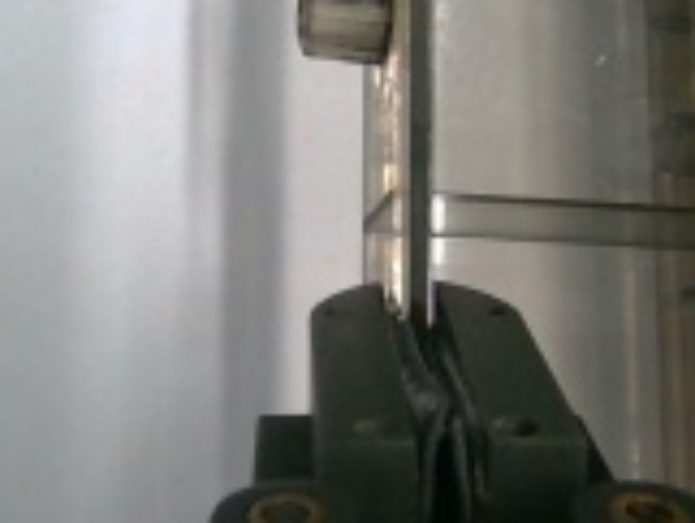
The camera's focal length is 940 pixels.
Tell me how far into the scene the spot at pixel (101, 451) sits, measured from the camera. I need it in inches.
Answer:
5.9 in.
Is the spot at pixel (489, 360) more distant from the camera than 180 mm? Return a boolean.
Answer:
False
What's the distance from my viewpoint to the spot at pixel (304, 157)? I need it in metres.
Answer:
0.168 m.
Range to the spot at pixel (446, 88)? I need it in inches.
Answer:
6.9 in.
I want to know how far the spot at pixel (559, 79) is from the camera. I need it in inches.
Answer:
7.1 in.
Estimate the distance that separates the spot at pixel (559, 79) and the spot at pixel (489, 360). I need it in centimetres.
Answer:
10.6 cm.
